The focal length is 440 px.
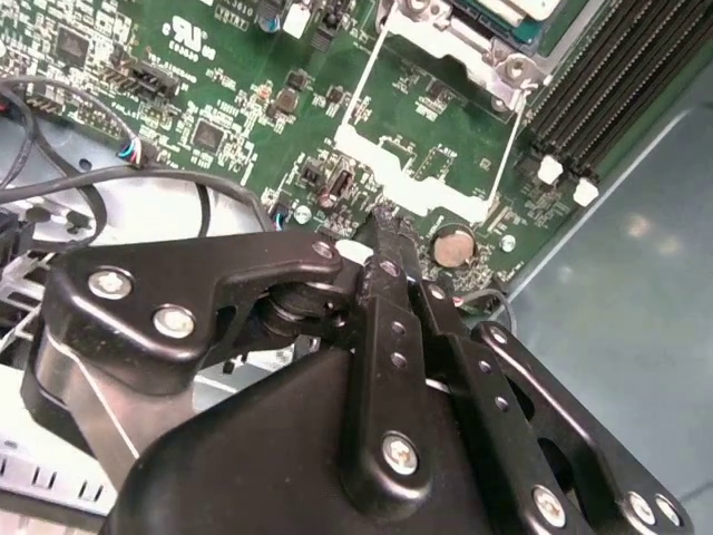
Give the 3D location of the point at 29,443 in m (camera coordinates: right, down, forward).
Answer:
(-0.126, 0.069, 0.170)

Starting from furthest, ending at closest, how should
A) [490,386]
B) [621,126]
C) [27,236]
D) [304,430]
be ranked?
[621,126], [27,236], [490,386], [304,430]

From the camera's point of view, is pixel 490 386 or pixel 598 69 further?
pixel 598 69

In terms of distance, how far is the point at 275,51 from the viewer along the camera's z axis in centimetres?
17.1

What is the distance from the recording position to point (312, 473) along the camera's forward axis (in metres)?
0.06

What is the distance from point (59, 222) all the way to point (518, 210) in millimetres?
228

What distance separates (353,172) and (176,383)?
0.14m

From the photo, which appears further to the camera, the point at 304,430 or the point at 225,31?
the point at 225,31

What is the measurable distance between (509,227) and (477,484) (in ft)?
0.53

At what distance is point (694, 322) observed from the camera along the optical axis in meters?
0.26

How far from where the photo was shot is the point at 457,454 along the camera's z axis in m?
0.08

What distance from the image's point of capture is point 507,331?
12.3 centimetres

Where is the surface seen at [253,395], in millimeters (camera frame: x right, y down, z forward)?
(-16, 20, 69)

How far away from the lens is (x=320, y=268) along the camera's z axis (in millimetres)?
108

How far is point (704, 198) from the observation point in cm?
15.5

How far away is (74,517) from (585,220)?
10.41 inches

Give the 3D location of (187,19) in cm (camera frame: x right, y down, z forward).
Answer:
(-6.3, -9.2, 16.4)

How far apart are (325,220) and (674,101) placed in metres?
0.16

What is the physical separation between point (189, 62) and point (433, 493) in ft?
0.57

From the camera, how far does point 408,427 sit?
6.8cm

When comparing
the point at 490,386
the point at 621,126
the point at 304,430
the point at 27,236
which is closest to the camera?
the point at 304,430

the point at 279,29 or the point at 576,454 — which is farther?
the point at 279,29

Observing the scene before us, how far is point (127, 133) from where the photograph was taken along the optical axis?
0.561 feet
